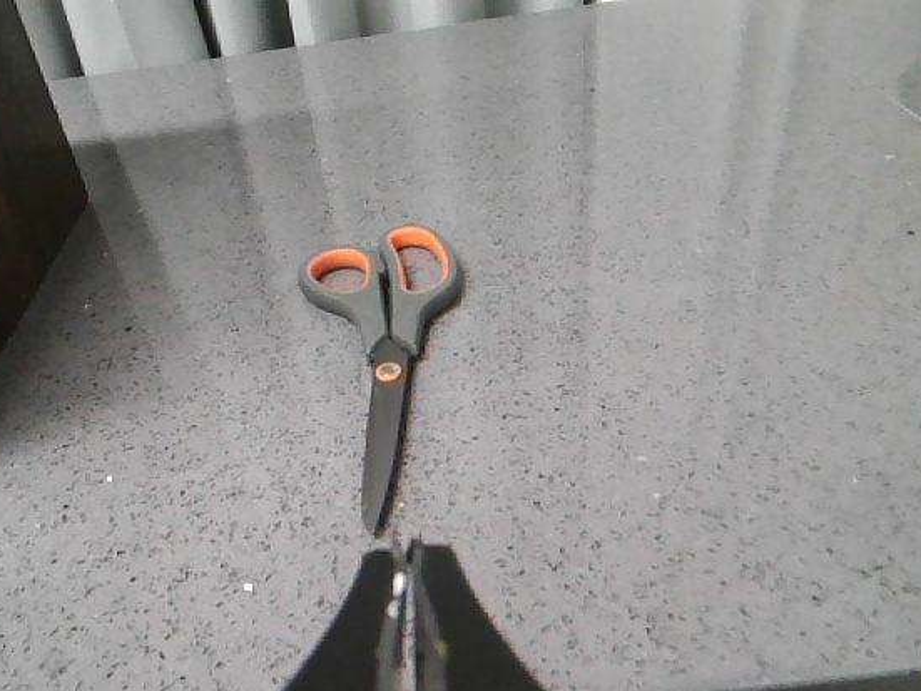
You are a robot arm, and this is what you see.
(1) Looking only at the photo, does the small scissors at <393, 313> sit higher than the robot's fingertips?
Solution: Yes
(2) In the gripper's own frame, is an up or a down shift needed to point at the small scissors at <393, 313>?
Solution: Down
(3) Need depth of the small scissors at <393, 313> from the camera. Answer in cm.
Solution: Around 36.9 centimeters
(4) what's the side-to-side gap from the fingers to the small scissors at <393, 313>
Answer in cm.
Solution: Left 0.4 centimeters
